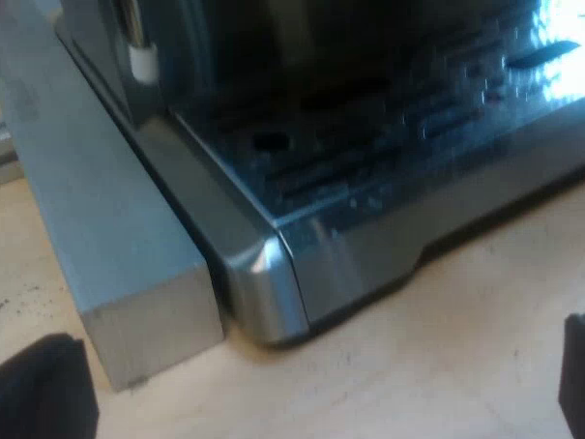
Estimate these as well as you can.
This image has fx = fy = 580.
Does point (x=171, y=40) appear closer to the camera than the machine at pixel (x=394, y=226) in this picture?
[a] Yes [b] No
b
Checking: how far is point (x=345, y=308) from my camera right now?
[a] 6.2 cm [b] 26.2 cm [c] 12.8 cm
b
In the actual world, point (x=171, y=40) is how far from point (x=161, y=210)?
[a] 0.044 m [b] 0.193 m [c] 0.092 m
c
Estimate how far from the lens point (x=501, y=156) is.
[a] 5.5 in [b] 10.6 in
b
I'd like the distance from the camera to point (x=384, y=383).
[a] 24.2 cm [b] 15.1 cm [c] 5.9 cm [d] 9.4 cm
a
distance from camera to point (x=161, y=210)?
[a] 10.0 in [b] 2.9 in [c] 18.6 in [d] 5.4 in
a
